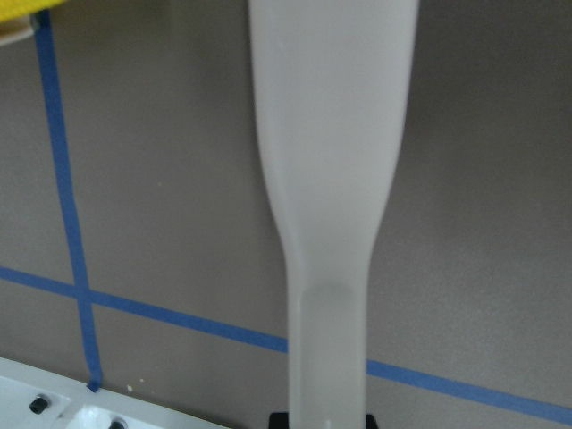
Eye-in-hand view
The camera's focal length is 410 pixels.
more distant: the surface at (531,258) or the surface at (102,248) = surface at (102,248)
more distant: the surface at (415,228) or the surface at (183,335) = surface at (183,335)
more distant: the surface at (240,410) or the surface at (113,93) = surface at (240,410)
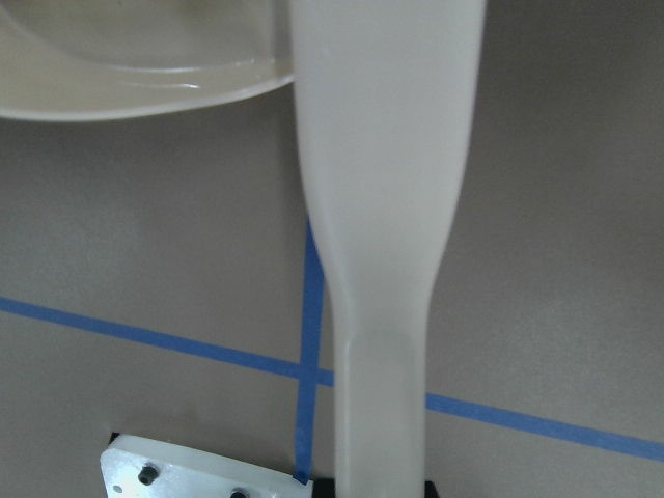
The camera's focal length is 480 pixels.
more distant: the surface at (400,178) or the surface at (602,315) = surface at (602,315)
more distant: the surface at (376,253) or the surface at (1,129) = surface at (1,129)
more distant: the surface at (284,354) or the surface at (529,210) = surface at (284,354)
